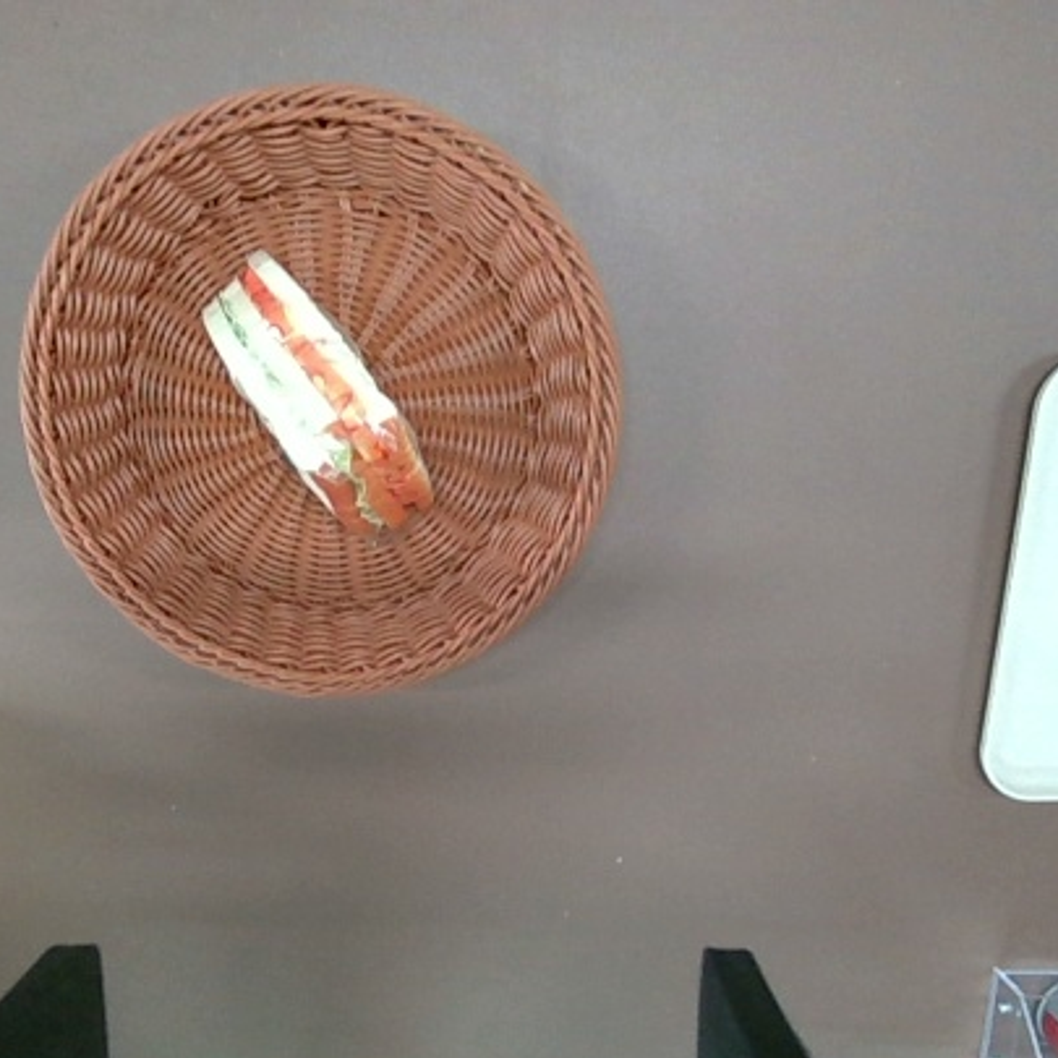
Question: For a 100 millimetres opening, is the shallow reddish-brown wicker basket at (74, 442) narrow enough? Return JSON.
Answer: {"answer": false}

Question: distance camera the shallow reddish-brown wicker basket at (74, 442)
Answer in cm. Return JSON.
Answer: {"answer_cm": 51.0}

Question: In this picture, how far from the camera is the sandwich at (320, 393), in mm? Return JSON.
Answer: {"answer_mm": 442}

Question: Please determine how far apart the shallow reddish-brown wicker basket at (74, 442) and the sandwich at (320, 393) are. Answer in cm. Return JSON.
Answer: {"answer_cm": 15.2}

